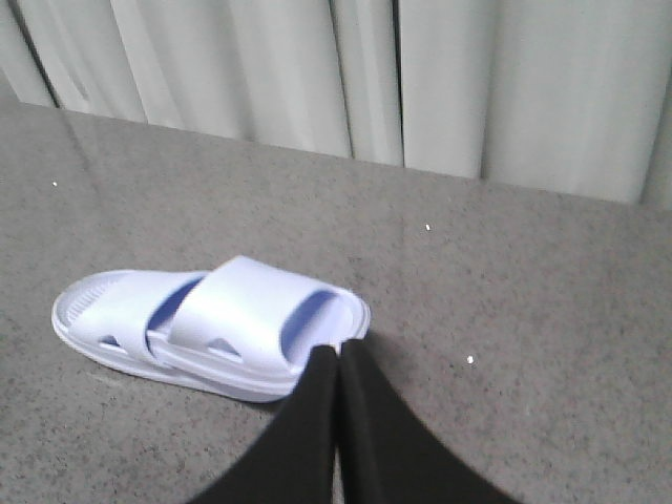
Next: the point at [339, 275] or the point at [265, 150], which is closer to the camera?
the point at [339, 275]

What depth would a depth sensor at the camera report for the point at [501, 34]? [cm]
approx. 51.5cm

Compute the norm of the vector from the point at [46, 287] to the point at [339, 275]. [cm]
approx. 31.0cm

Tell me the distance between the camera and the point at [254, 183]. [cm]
approx. 66.1cm

